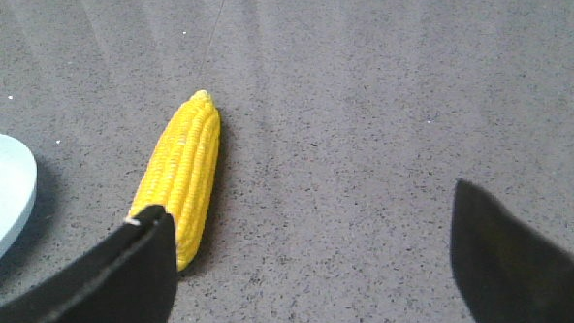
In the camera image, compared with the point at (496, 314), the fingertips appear higher.
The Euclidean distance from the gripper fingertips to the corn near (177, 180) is 224mm.
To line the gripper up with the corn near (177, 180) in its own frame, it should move 91mm left and 90mm down.
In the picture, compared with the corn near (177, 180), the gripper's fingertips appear lower.
